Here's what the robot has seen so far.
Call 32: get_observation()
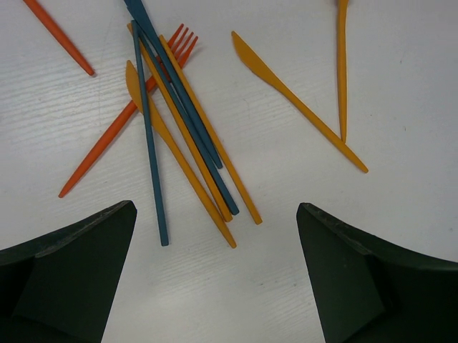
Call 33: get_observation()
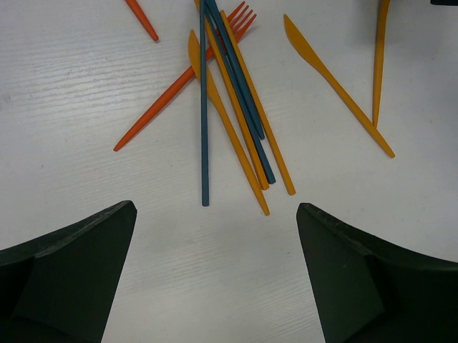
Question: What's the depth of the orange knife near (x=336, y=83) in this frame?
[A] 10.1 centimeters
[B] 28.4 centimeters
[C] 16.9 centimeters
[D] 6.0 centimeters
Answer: B

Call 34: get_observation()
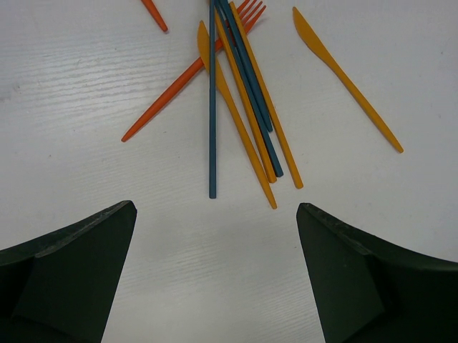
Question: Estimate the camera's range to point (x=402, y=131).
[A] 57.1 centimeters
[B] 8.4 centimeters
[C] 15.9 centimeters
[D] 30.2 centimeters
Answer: D

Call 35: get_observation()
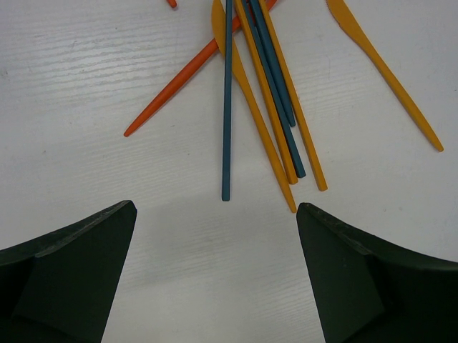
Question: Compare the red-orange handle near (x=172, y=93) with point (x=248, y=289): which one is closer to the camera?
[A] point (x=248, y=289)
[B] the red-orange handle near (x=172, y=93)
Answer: B

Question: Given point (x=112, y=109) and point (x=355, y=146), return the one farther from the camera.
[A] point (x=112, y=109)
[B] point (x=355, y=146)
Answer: B

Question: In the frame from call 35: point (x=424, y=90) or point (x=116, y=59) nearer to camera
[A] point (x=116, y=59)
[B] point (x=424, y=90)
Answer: A

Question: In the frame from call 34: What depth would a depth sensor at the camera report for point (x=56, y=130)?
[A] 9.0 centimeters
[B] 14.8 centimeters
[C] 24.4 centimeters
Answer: C

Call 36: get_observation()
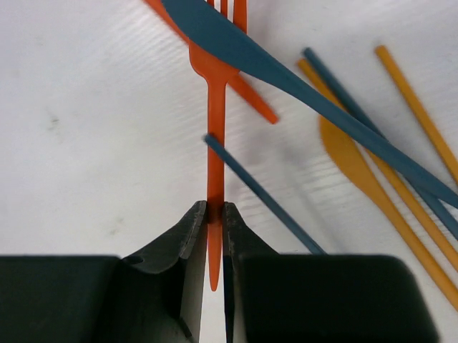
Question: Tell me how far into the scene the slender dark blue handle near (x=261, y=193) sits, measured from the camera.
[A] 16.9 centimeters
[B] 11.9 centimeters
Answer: A

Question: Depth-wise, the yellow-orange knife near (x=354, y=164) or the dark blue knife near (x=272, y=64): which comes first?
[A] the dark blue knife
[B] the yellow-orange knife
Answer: A

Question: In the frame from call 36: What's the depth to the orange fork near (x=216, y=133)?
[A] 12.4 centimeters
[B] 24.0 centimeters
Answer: A

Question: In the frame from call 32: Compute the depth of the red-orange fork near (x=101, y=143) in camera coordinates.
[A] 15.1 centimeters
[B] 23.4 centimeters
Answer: B

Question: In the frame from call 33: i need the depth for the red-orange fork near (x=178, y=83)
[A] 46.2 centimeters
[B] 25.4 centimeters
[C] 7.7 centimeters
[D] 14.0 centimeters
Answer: B

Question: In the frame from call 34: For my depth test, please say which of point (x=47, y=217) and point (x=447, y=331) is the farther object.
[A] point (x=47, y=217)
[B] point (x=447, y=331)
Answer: A

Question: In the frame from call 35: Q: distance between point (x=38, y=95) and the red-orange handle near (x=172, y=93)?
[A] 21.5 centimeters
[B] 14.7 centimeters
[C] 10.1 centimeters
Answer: C

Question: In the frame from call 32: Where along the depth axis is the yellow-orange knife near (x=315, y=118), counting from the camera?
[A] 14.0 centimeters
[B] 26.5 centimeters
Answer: B

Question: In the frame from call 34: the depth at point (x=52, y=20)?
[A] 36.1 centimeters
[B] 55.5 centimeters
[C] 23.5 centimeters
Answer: C

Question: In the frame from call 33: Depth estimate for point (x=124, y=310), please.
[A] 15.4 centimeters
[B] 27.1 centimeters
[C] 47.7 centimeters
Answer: B

